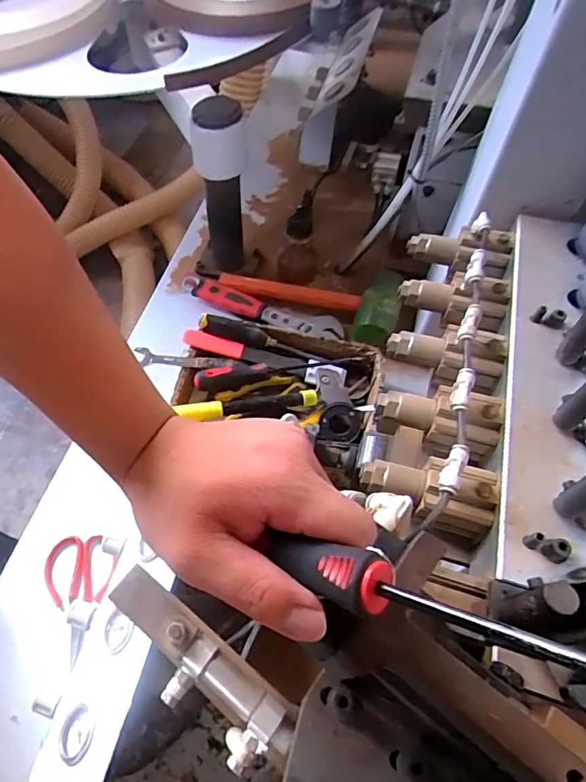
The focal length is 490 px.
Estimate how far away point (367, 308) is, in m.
0.82
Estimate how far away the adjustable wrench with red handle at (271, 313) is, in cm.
85.4
